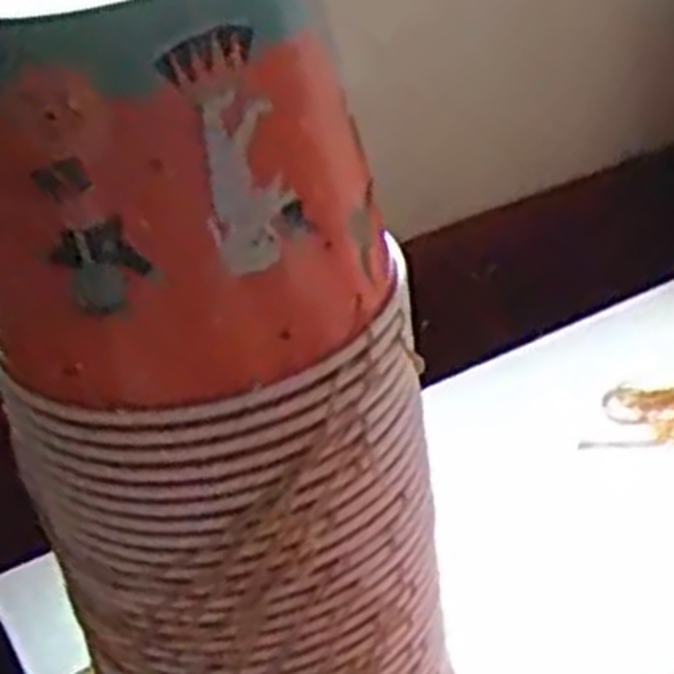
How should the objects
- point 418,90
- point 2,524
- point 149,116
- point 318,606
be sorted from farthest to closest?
1. point 418,90
2. point 2,524
3. point 318,606
4. point 149,116

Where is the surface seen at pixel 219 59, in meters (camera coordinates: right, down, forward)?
(-0.037, -0.086, 0.384)

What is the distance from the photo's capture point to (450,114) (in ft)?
3.440

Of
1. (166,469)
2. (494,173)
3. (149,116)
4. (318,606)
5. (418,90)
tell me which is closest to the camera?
(149,116)

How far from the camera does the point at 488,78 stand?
3.432 ft

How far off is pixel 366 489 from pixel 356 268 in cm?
8.9

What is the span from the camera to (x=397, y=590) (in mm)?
496

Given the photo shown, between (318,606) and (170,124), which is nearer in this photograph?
(170,124)

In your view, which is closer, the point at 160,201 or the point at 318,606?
the point at 160,201

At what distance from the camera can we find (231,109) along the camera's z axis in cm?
38.6

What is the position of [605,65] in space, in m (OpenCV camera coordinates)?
(0.240, -0.242, 1.110)

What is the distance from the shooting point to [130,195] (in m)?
0.387

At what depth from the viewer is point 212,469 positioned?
16.69 inches

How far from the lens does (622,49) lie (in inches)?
43.52

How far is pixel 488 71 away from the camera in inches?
41.07

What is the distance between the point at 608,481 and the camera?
721mm

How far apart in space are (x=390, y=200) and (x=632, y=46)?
257mm

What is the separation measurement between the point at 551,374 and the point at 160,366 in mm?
432

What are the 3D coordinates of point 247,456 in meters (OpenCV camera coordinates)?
(-0.032, 0.042, 0.424)

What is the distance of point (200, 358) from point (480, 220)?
0.749 m

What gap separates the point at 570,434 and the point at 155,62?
0.434m

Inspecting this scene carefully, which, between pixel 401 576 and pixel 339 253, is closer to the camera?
pixel 339 253

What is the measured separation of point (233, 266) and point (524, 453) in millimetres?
367
